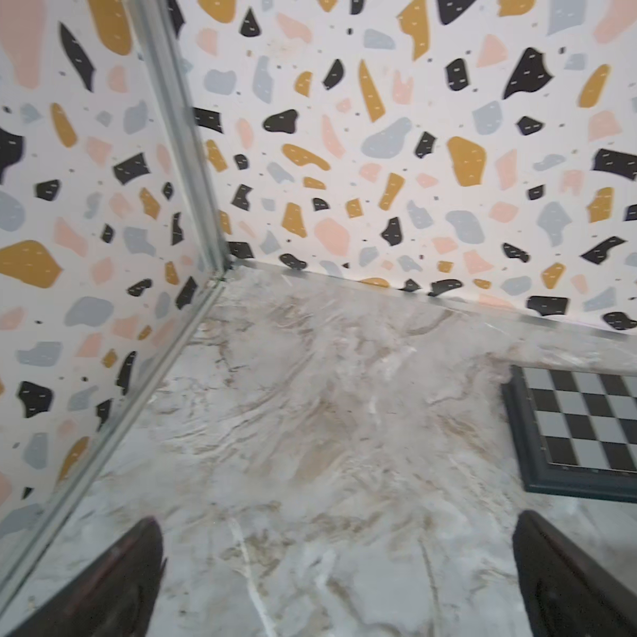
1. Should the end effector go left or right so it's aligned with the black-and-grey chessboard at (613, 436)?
right
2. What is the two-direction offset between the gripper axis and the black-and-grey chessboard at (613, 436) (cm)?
28.0 to the right, 16.0 down
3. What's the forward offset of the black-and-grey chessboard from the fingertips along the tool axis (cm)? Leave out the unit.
21.0
